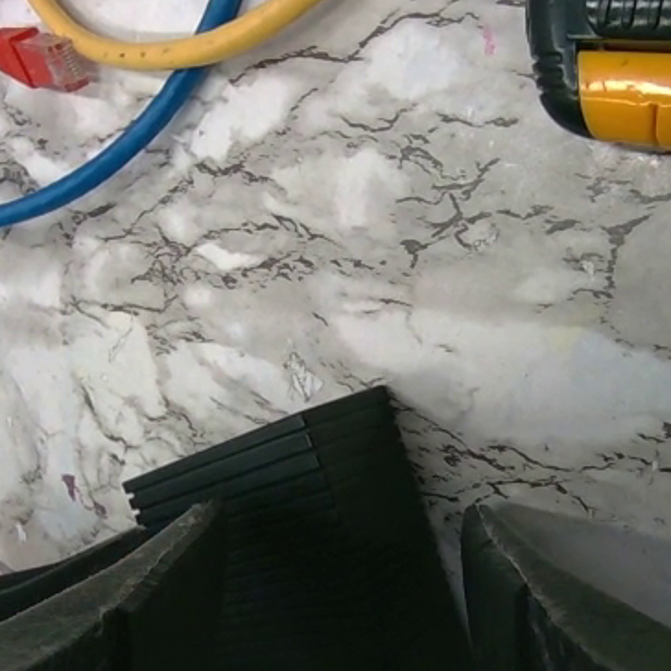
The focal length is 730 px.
To avoid the yellow-and-black tool handle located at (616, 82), the gripper should sidestep left.
To reach the horizontal middle of the picture, the red plug must slide right.
the depth move for the yellow-and-black tool handle to reach the red plug, relative to the camera, is farther
